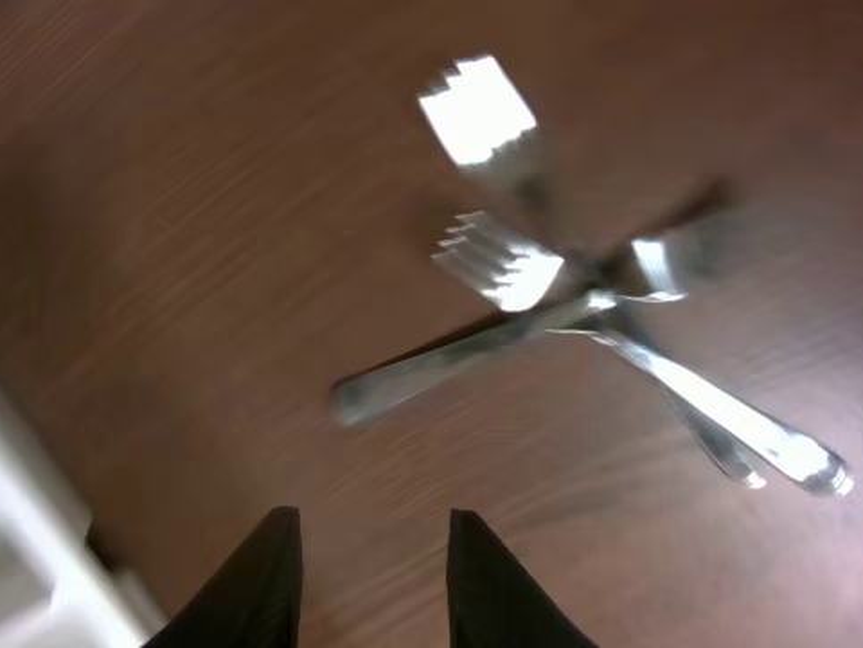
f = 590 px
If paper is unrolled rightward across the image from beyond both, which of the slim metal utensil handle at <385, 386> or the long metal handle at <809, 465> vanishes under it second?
the long metal handle
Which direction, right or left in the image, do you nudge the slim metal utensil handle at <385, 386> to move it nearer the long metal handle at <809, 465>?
right
